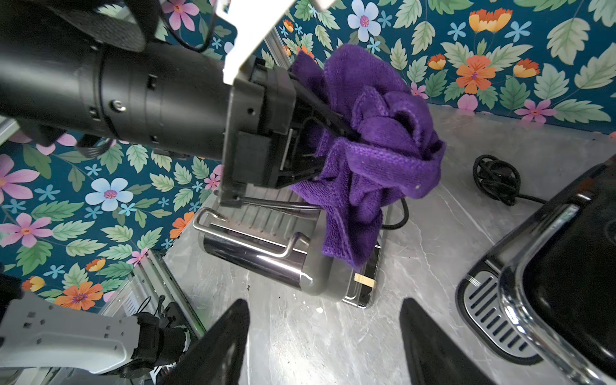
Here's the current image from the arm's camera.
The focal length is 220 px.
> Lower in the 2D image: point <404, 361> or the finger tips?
Point <404, 361>.
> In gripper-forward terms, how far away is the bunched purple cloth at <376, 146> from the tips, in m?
About 0.067 m.
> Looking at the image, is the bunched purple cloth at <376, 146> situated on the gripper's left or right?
Right.
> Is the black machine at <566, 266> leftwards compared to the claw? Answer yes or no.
No.
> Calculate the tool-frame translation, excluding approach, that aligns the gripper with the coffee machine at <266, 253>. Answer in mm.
Left: 51 mm, then down: 59 mm.
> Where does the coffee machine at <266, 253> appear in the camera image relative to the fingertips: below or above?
Above.
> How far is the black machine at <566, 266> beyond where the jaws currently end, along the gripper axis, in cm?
About 5.4 cm.
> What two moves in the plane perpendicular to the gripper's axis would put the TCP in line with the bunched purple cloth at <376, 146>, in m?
Right: 0.035 m, then up: 0.049 m.
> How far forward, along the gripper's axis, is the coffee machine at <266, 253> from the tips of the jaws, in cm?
About 9.7 cm.
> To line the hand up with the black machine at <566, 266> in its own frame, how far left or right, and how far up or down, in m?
Right: 0.178 m, then down: 0.030 m.
